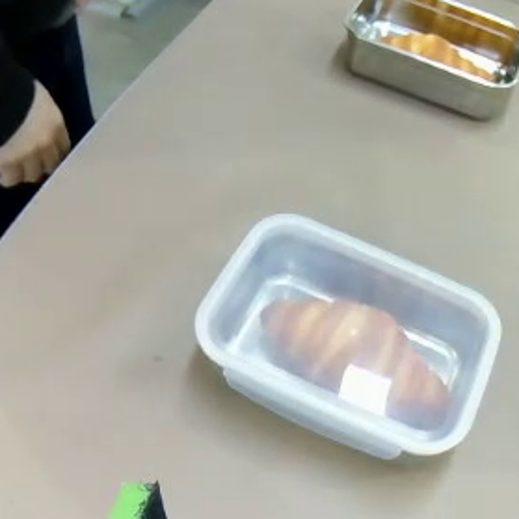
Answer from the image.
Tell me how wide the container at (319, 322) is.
Roughly 13.7 centimeters.

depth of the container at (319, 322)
Somewhere near 47.6 centimeters.

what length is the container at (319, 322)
19.7 centimeters, roughly.

